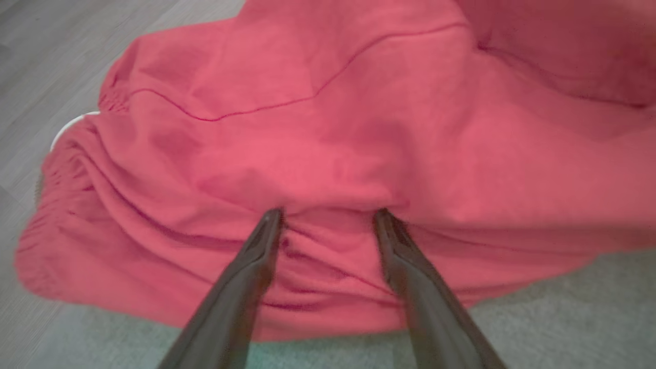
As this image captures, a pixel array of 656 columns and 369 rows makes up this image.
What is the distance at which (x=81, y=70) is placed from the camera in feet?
2.246

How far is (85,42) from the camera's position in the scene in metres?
0.730

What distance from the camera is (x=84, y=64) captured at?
695 millimetres

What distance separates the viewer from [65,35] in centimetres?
75.2
